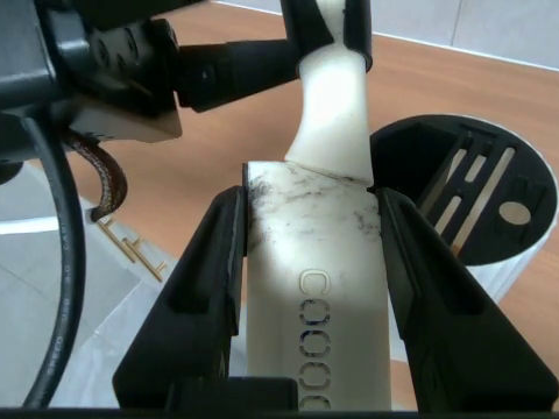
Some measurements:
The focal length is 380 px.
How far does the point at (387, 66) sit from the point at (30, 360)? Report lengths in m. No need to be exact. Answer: 1.29 m.
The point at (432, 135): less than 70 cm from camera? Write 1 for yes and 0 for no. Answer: 1
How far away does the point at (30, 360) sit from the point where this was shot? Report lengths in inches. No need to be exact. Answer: 45 in.
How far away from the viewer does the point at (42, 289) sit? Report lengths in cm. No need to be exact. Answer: 108 cm.
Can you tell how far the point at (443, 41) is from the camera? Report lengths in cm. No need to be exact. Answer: 69 cm.
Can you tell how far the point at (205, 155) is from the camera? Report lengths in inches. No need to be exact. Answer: 26 in.
